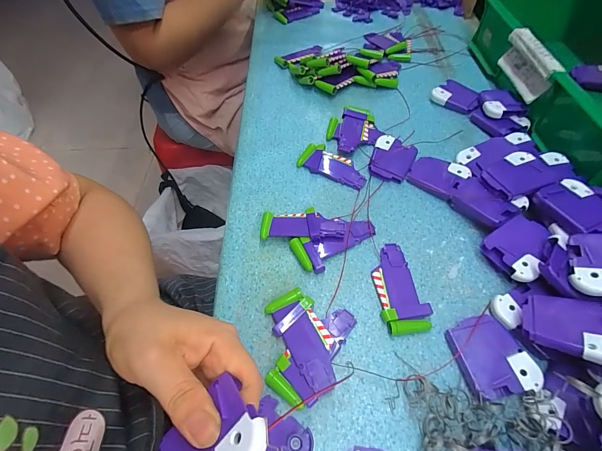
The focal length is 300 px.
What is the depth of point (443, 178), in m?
0.36
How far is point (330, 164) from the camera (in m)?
0.38
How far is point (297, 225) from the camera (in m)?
0.32
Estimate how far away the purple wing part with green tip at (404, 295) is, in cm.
29.4
